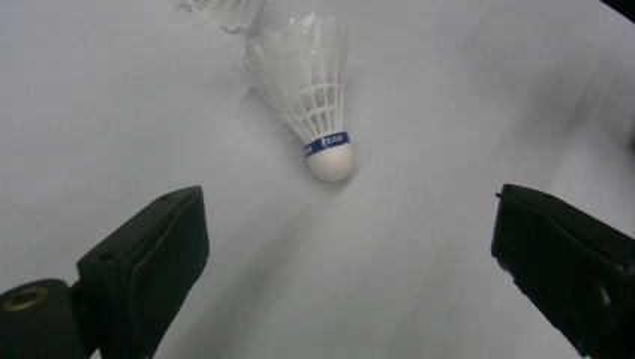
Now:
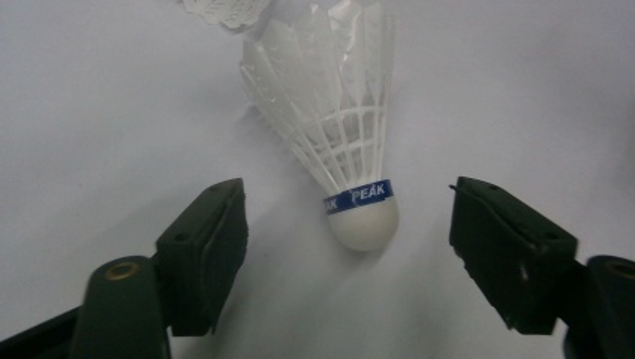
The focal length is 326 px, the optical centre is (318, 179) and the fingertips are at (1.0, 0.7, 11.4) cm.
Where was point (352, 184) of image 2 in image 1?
[321, 135]
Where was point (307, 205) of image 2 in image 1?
[293, 155]
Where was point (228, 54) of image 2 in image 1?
[230, 50]
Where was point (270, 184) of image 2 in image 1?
[265, 143]
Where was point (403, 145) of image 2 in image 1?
[361, 113]
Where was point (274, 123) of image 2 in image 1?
[267, 98]
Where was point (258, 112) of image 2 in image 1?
[255, 91]
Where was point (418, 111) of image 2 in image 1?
[372, 89]
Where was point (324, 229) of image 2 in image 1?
[305, 170]
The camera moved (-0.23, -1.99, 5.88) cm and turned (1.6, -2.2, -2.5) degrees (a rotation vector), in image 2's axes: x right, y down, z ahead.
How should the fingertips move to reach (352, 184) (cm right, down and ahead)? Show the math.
Same point in image 1: (321, 135)
Lens distortion: small
With the camera's turn undone = (321, 135) rotated by (-1.6, 2.2, 2.5) degrees = (335, 145)
Shift in y = 145 − 184 = -39 px
Pixels from centre = 145 − 179 = -34 px
Depth = (focal length × move down − pixels from centre × move ahead) / shift = (326 × (-1.99) − (-34) × 5.88) / (-39) = (-648.74 − (-199.92)) / (-39) = -448.82 / (-39) = 11.5 cm
Right of the camera = (x − centre x) × depth / focal length = (352 − 318) × 11.5 / 326 = 1.2 cm
Down from the camera = (y − centre y) × depth / focal length = (184 − 179) × 11.5 / 326 = 0.2 cm
From the fingertips = (right, down, depth) − fingertips = (1.2, 0.2, 11.5) − (1.0, 0.7, 11.4) = (0.2, -0.5, 0.1) cm
Between the fingers? yes
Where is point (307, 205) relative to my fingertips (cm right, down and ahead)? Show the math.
Same point in image 1: (293, 155)
Lens distortion: small
With the camera's turn undone = (293, 155) rotated by (-1.6, 2.2, 2.5) degrees = (306, 163)
Shift in y = 163 − 205 = -42 px
Pixels from centre = 163 − 179 = -16 px
Depth = (focal length × move down − pixels from centre × move ahead) / shift = (326 × (-1.99) − (-16) × 5.88) / (-42) = (-648.74 − (-94.08)) / (-42) = -554.66 / (-42) = 13.2 cm
Right of the camera = (x − centre x) × depth / focal length = (307 − 318) × 13.2 / 326 = -0.4 cm
Down from the camera = (y − centre y) × depth / focal length = (205 − 179) × 13.2 / 326 = 1.1 cm
From the fingertips = (right, down, depth) − fingertips = (-0.4, 1.1, 13.2) − (1.0, 0.7, 11.4) = (-1.4, 0.4, 1.8) cm
Between the fingers? no
